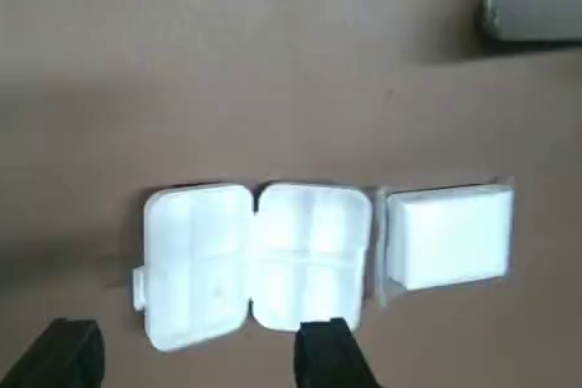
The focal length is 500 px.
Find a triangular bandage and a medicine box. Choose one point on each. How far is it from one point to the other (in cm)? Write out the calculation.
Triangular bandage: at (448, 235), depth ≈ 36.0 cm
Medicine box: at (257, 262), depth ≈ 34.7 cm
Difference in the image plane ≈ 14.2 cm
Depth difference = 36.0 − 34.7 = 1.3 cm
Straight-line distance = √(difference in the image plane² + depth difference²) = √(14.2² + 1.3²) = 14.3 cm
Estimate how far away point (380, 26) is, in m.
0.334
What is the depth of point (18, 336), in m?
0.331
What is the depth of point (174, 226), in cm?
31.9
